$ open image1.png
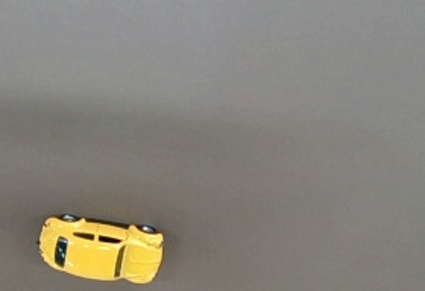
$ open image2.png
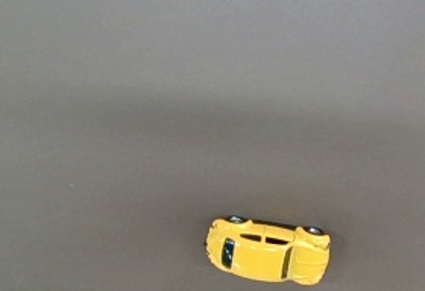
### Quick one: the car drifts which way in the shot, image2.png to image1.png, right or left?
left

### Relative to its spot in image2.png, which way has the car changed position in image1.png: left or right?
left

